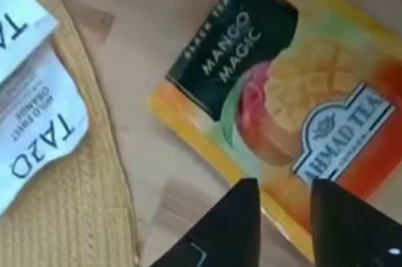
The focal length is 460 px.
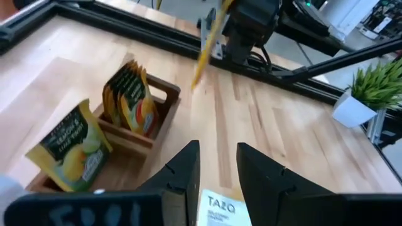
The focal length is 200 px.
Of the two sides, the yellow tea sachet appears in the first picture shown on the right.
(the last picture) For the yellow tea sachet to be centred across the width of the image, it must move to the right.
